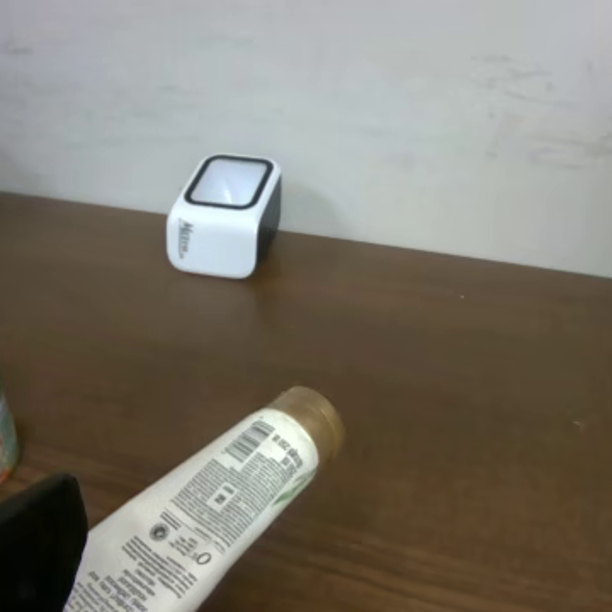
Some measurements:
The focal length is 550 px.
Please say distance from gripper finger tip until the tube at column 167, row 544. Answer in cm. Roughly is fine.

18

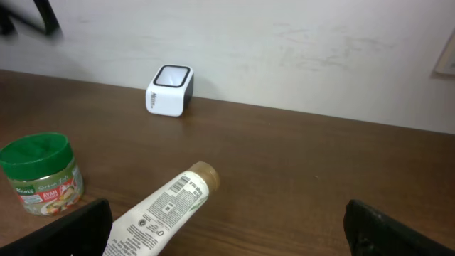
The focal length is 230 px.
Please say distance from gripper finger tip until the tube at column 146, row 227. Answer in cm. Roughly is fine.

18

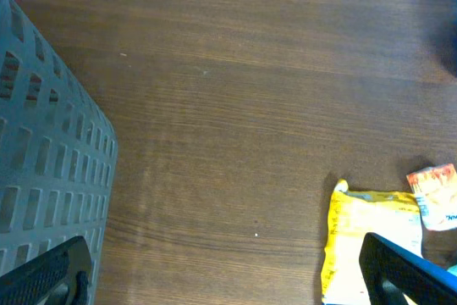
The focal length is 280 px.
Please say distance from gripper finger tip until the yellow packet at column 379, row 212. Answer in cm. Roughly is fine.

32

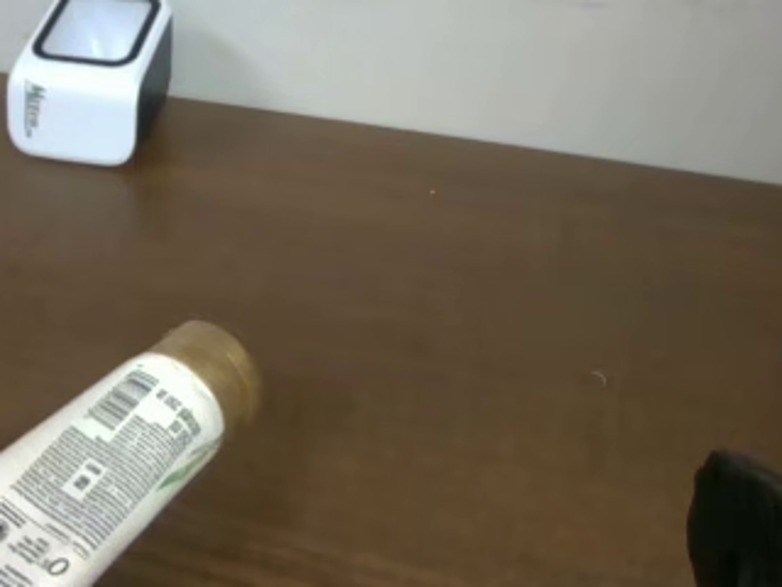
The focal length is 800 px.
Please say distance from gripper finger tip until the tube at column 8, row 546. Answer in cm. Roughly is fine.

18

